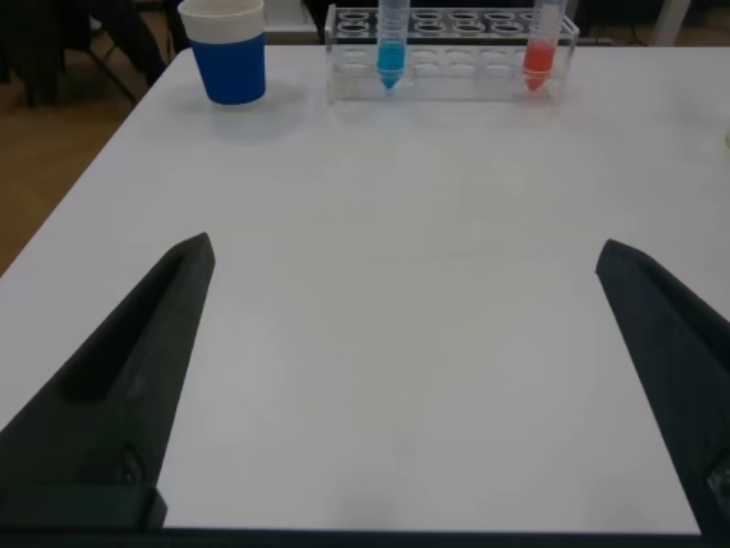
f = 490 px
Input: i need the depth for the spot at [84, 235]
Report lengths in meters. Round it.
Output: About 0.35 meters.
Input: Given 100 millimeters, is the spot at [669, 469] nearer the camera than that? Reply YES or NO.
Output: NO.
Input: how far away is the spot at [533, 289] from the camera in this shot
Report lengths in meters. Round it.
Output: About 0.31 meters.
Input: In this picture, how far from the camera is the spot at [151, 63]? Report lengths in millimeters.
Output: About 1906 millimeters.
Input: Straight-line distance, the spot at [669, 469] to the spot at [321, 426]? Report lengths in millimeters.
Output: About 164 millimeters.
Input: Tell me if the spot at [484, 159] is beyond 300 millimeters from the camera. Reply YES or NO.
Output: YES.
